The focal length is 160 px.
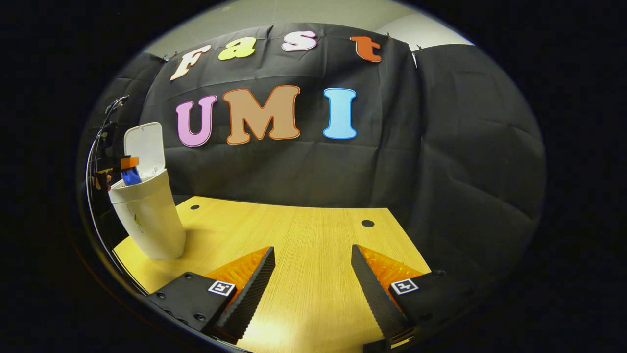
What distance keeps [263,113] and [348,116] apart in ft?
1.294

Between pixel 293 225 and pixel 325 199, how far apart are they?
10.59 inches

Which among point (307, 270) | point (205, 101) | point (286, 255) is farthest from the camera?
point (205, 101)

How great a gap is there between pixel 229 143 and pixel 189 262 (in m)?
0.638

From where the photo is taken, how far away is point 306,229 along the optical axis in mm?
603

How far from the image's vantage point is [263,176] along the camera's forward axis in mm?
786

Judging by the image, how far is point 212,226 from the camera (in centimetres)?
56.7

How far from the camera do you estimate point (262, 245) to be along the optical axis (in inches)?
19.26

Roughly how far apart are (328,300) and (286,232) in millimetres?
331

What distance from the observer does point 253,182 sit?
0.799 m

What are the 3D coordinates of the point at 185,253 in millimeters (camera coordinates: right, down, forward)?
(-410, 233, 381)

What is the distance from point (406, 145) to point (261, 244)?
0.849 meters

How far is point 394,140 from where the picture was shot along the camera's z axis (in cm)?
69.6

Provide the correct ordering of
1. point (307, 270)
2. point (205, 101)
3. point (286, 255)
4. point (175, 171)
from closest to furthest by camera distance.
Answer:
point (307, 270), point (286, 255), point (205, 101), point (175, 171)

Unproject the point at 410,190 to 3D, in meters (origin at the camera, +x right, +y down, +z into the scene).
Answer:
(0.596, -0.010, 0.809)

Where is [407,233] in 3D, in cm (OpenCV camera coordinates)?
(63.3, 30.1, 85.8)

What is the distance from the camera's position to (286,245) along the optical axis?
497 millimetres

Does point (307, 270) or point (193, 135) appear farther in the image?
point (193, 135)

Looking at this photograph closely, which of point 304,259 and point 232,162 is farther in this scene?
point 232,162

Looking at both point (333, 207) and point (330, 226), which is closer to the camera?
point (330, 226)

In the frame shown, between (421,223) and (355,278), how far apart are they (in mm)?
668

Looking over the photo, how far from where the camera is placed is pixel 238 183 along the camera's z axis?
0.803 meters

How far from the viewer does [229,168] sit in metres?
0.769
